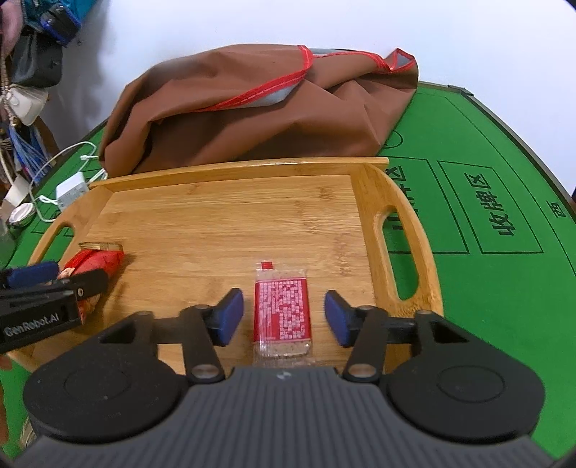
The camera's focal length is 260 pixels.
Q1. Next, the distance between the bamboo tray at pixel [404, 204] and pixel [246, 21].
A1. 64.3 centimeters

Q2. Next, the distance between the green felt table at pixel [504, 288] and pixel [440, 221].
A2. 9.5 centimeters

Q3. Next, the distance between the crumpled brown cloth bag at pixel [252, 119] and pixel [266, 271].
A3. 15.7 centimeters

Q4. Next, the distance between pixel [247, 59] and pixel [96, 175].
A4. 30.9 centimeters

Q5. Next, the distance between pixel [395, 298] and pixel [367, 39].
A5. 65.4 centimeters

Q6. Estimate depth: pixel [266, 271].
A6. 19.3 centimeters

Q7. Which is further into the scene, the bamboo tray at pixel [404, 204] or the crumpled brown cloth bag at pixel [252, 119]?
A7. the crumpled brown cloth bag

